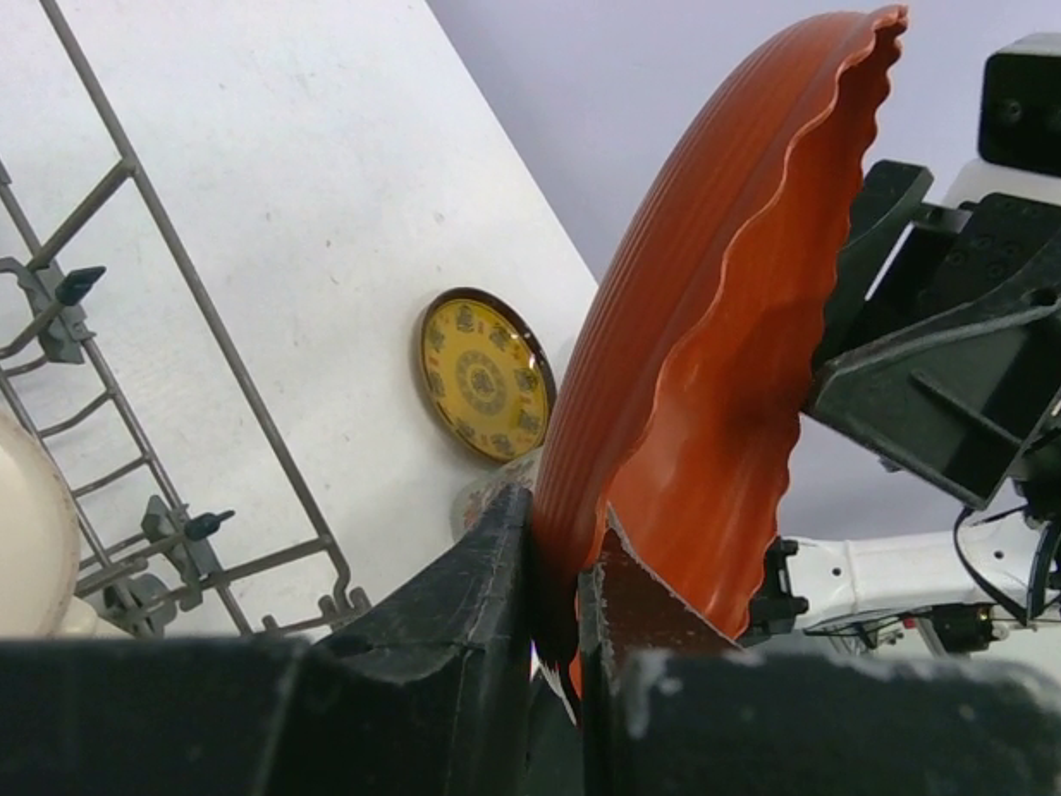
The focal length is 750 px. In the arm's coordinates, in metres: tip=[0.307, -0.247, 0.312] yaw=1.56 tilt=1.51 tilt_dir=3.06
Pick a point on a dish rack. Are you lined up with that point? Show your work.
Dish rack: at (54, 344)
Going straight down, the gripper lands at: (17, 711)
Gap right in the image ≈ -0.059 m (measured parallel to the ground, though from here the point appears right of the landing spot)
Gap up in the image ≈ 0.121 m
Image right, in the arm's axes = (cos(yaw), sin(yaw)) = (cos(1.56), sin(1.56)) = (0.011, 1.000)
Image up, in the arm's axes = (-sin(yaw), cos(yaw)) = (-1.000, 0.011)
Move = gap right × image right + gap up × image up = -0.059 × (0.011, 1.000) + 0.121 × (-1.000, 0.011) = (-0.122, -0.058) m
New position = tip + move = (0.307, -0.247) + (-0.122, -0.058) = (0.185, -0.305) m
Distance to move = √((-0.122)² + (-0.058)²) = 0.135 m
Lined up (within 0.02 m)? 0.135 ≥ 0.02, so no
